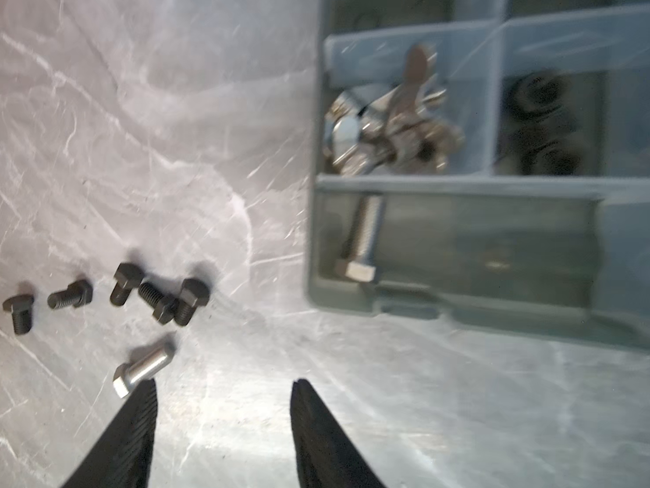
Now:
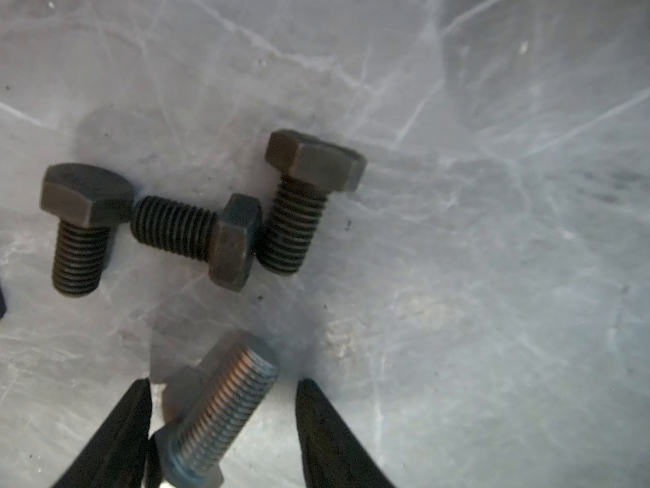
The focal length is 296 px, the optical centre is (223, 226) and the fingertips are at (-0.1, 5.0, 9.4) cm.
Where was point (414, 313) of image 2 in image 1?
[227, 360]
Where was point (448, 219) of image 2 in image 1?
[243, 328]
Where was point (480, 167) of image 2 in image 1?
[256, 314]
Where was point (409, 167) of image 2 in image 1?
[233, 304]
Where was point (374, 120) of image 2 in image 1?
[225, 284]
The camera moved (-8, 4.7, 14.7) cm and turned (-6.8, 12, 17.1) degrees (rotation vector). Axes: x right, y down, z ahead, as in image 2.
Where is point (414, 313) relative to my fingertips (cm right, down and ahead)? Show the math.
Same point in image 1: (227, 360)
Lens distortion: small
Without the rotation = (227, 360) rotated by (6.8, -12, -17.1) degrees = (199, 323)
Disparity in x = 199 - 414 = -215 px
Pixels from centre = 199 - 223 = -24 px
Depth = (focal length * move right - pixels from centre * move ahead) / disparity = (296 * (-8) - (-24) * 14.7) / (-215) = (-2368 - (-352.8)) / (-215) = -2015.2 / (-215) = 9.4 cm
Right of the camera: about 6.1 cm
Down from the camera: about 2.6 cm
Offset = (right, down, depth) - fingertips = (6.1, 2.6, 9.4) - (-0.1, 5.0, 9.4) = (6.2, -2.4, 0.0) cm
Between the fingers? no
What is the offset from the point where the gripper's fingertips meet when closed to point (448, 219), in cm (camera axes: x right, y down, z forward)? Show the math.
Same point in image 1: (243, 328)
Lens distortion: small
Without the rotation = (243, 328) rotated by (6.8, -12, -17.1) degrees = (205, 289)
Disparity in x = 205 - 448 = -243 px
Pixels from centre = 205 - 223 = -18 px
Depth = (focal length * move right - pixels from centre * move ahead) / disparity = (296 * (-8) - (-18) * 14.7) / (-243) = (-2368 - (-264.6)) / (-243) = -2103.4 / (-243) = 8.7 cm
Right of the camera = (x - centre x) * depth / focal length = (448 - 223) * 8.7 / 296 = 6.6 cm
Down from the camera = (y - centre y) * depth / focal length = (219 - 226) * 8.7 / 296 = -0.2 cm
Offset = (right, down, depth) - fingertips = (6.6, -0.2, 8.7) - (-0.1, 5.0, 9.4) = (6.7, -5.2, -0.7) cm
Between the fingers? no
